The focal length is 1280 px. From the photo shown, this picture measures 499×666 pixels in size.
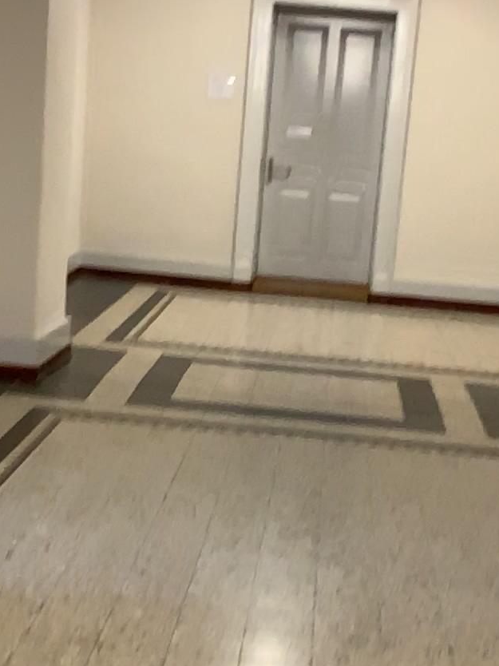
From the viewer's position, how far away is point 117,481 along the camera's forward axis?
4.98 m

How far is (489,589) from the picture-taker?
4.17 m

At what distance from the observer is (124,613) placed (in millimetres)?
3757

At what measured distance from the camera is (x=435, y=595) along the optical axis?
13.3ft
